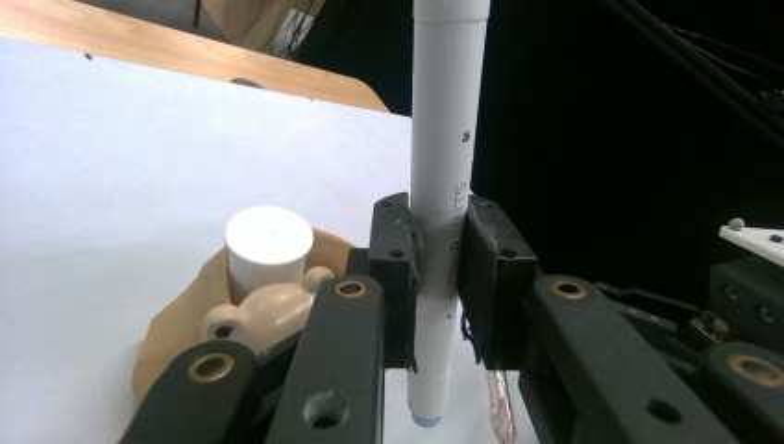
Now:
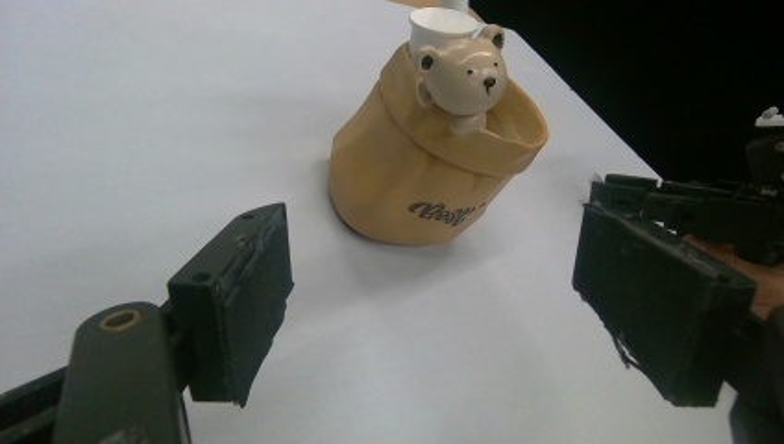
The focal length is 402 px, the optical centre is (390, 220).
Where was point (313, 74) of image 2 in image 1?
[153, 205]
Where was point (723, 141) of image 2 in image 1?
[596, 217]
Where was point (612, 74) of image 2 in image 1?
[506, 148]
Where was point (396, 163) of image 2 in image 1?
hidden
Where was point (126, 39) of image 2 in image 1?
out of view
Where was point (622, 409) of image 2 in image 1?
out of view
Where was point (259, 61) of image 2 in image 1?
[73, 195]
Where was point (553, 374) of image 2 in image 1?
out of view
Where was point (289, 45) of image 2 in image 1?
[127, 164]
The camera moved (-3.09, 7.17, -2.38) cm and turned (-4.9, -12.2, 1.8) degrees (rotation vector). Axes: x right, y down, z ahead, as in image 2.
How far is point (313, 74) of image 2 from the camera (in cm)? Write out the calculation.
In image 1: (153, 205)
Lens distortion: small
Without the rotation = (153, 205) rotated by (4.9, 12.2, -1.8) degrees = (255, 179)
Shift in y = 179 − 74 = 105 px
Pixels from centre = 179 − 220 = -41 px
Depth = (focal length × move down − pixels from centre × move ahead) / shift = (402 × 7.17 − (-41) × (-2.38)) / 105 = (2882.34 − 97.58) / 105 = 2784.76 / 105 = 26.5 cm
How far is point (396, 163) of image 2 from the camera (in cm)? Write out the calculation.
In image 1: hidden, so can't triangulate
Estimated depth ≈ 16.5 cm
